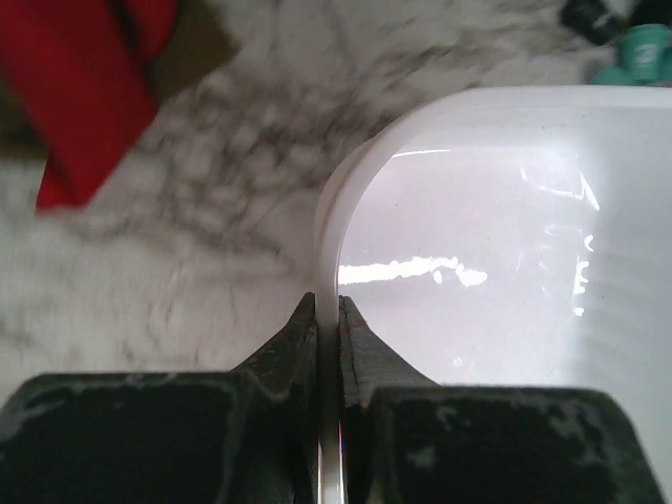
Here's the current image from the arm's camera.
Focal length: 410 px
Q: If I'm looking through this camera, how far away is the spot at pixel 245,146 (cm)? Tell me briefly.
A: The camera is 32 cm from the spot at pixel 245,146.
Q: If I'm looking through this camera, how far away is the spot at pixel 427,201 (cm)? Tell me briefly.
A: The camera is 18 cm from the spot at pixel 427,201.
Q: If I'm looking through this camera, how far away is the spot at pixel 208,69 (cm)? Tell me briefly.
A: The camera is 32 cm from the spot at pixel 208,69.
